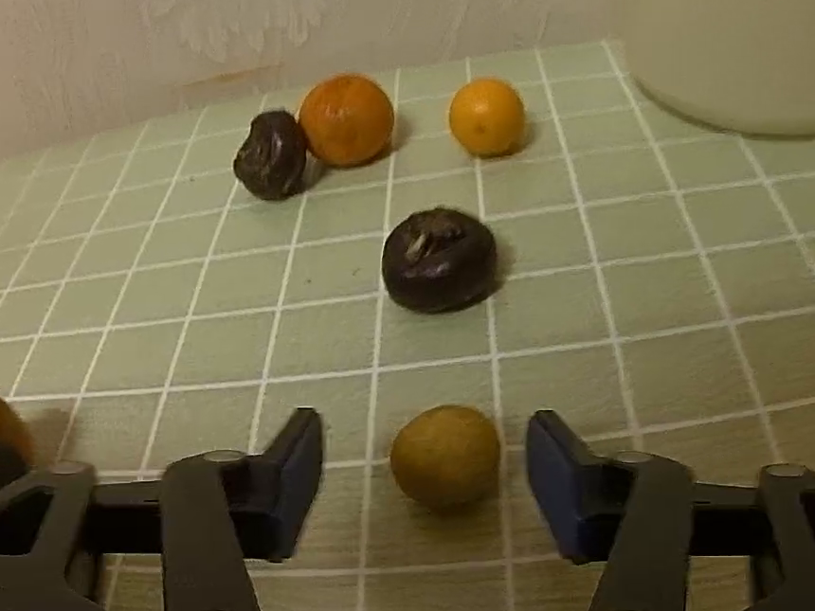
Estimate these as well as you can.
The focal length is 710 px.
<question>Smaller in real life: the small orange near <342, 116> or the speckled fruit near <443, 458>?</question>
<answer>the speckled fruit</answer>
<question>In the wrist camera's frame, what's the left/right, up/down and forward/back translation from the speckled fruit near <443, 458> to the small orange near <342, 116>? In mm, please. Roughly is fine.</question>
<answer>39 millimetres left, then 111 millimetres up, then 128 millimetres forward</answer>
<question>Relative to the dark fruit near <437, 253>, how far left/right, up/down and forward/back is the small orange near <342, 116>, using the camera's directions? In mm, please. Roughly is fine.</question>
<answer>39 millimetres left, then 59 millimetres up, then 71 millimetres forward</answer>
